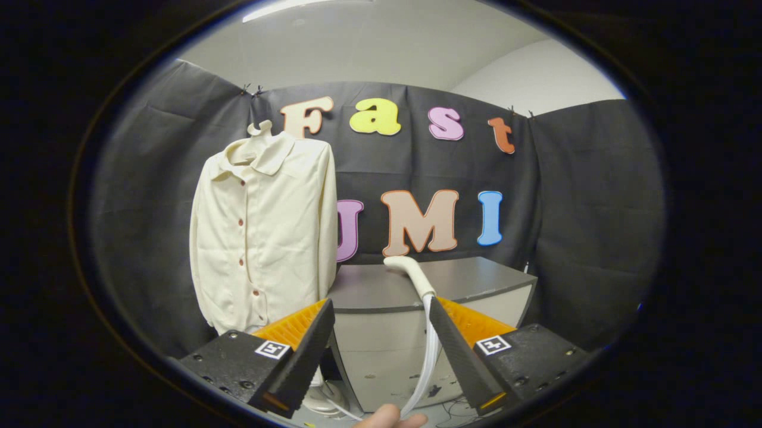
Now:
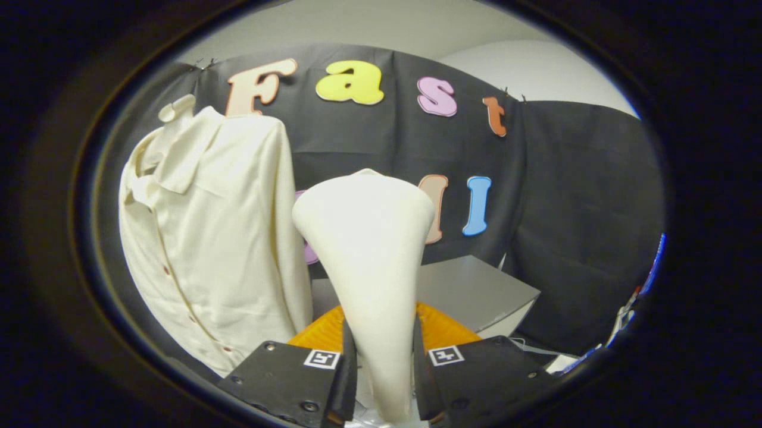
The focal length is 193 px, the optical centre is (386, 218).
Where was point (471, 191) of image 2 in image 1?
[483, 204]
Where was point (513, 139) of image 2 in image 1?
[523, 155]
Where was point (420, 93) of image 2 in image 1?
[431, 122]
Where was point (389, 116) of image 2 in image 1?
[406, 143]
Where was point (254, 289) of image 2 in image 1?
[302, 231]
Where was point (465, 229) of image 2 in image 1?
[480, 239]
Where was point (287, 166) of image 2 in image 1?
[332, 169]
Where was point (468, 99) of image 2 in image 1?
[474, 123]
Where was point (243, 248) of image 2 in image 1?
[301, 206]
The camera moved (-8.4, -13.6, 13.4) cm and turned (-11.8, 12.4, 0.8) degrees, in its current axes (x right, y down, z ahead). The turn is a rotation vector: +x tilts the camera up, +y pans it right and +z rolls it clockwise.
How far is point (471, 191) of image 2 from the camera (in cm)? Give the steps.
Match in image 1: (483, 204)
Lens distortion: too large to triangulate
Estimated depth ≈ 74.8 cm
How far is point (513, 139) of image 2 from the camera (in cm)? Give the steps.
Match in image 1: (523, 155)
Lens distortion: too large to triangulate
Estimated depth ≈ 77.6 cm
